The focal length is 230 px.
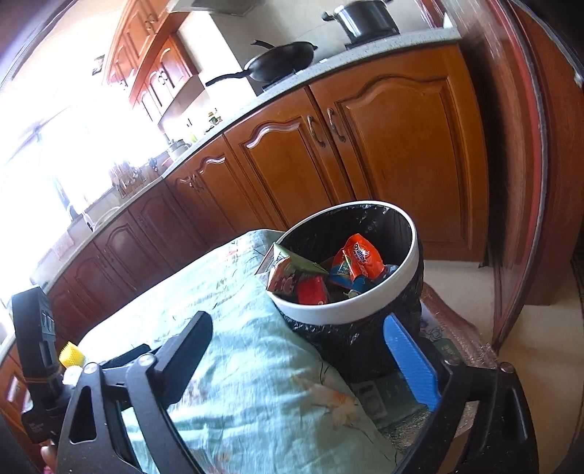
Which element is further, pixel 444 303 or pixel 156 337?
pixel 444 303

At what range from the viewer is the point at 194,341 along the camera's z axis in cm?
8.7

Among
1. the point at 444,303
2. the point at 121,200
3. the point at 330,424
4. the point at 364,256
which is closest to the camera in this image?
the point at 330,424

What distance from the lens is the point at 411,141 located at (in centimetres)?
50.0

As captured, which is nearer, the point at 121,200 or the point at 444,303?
the point at 444,303

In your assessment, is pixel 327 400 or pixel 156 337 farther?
pixel 156 337

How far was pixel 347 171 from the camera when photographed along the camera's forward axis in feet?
2.227

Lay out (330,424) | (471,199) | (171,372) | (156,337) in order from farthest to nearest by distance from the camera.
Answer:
(471,199) → (156,337) → (330,424) → (171,372)

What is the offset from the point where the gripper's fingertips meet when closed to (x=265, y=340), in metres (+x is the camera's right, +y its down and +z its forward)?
(-0.033, 0.059, 0.093)

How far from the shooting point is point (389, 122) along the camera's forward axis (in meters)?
0.497

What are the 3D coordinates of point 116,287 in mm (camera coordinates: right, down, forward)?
(-1239, 260, 1163)

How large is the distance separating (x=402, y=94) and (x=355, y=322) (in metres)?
0.553

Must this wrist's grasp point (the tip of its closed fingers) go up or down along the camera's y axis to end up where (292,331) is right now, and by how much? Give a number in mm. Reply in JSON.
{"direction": "down", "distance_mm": 51}

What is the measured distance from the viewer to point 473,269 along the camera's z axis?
0.631m

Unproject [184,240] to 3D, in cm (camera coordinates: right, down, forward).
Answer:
(-84.6, -6.9, 155.1)

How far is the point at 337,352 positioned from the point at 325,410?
3.18 inches

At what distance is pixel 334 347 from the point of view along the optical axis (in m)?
0.221

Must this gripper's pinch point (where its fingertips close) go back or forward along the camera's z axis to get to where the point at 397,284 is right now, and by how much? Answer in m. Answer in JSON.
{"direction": "forward", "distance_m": 0.065}

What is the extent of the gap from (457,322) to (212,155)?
112.6 cm

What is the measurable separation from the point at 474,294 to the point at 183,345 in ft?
2.679

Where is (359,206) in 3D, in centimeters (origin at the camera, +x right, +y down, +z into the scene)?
(9.5, -6.6, 32.9)

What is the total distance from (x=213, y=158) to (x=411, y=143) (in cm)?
85.6

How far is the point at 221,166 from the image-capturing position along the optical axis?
978mm

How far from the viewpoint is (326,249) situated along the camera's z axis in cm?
36.4

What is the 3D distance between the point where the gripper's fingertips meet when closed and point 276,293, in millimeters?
119

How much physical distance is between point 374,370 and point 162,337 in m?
0.342

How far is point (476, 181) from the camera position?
456 millimetres
